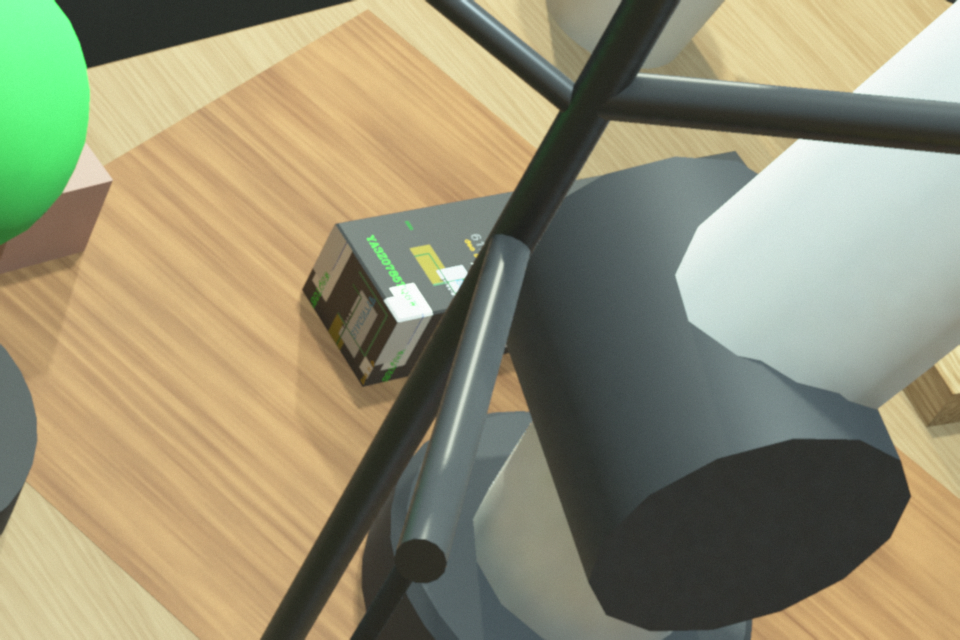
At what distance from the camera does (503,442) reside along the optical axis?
2.701 ft

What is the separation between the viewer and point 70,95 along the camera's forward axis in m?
0.498

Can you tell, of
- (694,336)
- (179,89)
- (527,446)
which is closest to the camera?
(694,336)

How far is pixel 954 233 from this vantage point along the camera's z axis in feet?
2.171

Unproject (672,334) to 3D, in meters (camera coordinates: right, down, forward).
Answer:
(0.054, 0.004, 0.700)

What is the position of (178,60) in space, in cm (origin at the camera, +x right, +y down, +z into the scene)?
(-11.3, -9.8, 93.9)

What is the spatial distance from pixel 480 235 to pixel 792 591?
0.200m

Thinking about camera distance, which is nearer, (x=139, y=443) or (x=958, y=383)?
(x=139, y=443)

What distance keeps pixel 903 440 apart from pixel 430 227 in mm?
211

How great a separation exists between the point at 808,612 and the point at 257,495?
0.202m

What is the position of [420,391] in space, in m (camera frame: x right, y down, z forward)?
(-0.012, 0.015, 0.521)

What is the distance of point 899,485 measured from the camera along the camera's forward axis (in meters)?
0.712

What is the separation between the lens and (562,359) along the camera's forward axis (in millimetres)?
721

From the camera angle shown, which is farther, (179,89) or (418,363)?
(179,89)

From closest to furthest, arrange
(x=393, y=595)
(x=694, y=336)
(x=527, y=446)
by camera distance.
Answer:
(x=393, y=595), (x=694, y=336), (x=527, y=446)

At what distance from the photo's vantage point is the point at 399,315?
841 millimetres

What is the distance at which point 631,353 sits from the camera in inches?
27.69

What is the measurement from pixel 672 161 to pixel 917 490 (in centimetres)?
25.4

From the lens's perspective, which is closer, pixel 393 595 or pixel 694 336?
pixel 393 595

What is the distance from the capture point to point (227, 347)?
2.797 ft

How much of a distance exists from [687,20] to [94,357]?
31.9 cm

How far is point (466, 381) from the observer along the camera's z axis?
436 mm

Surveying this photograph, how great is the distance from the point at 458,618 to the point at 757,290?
15.1 cm
